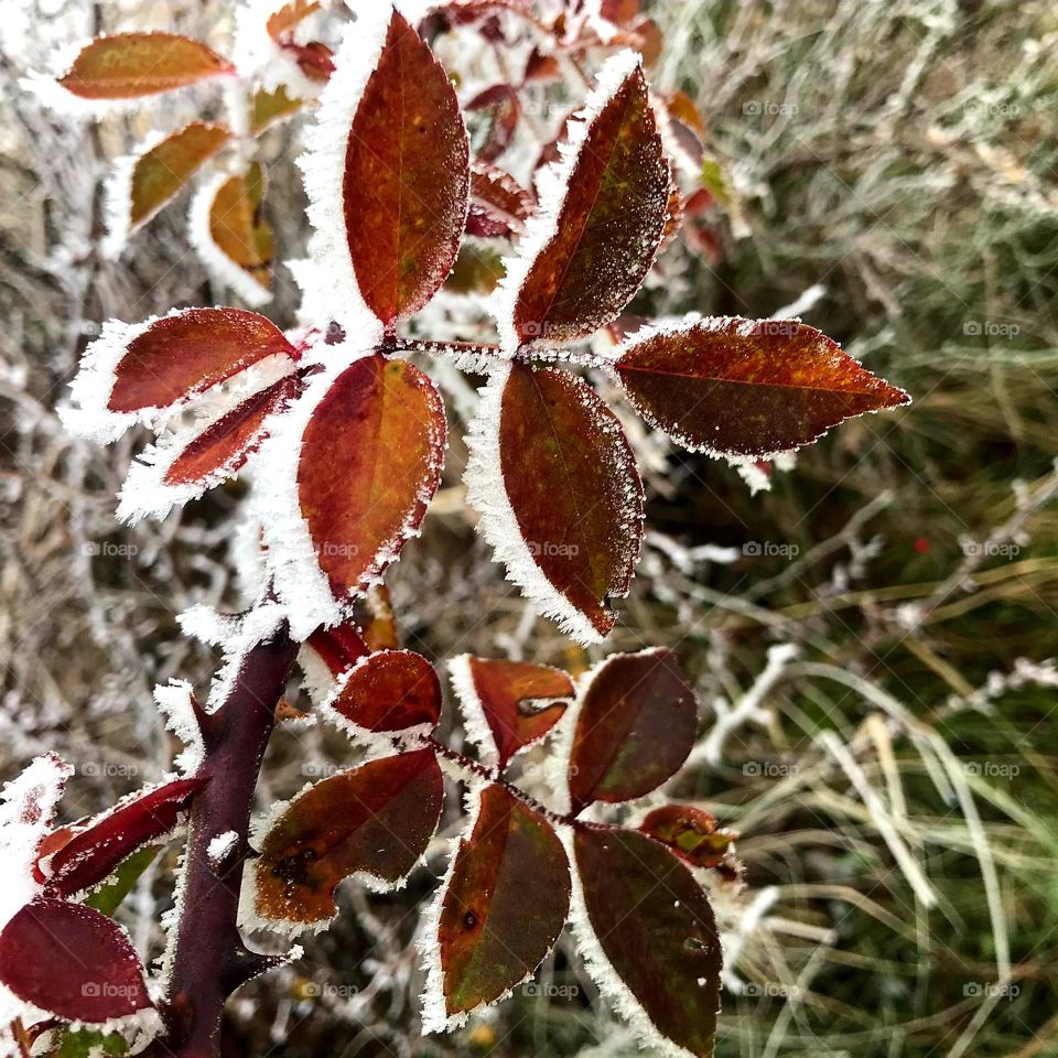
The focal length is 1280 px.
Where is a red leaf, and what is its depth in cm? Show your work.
Position in the image: (405, 177)
Edge pixels: (391, 323), (411, 28)
Size in the image = √((411 - 391)² + (323 - 28)²) = 296 px
Physical size ≈ 2.8 cm
Depth = focal length × physical size / size in the image = 1280 × 2.8 / 296 = 12.1 cm
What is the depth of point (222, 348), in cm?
12.7
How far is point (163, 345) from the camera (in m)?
0.126
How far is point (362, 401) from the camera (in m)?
0.120
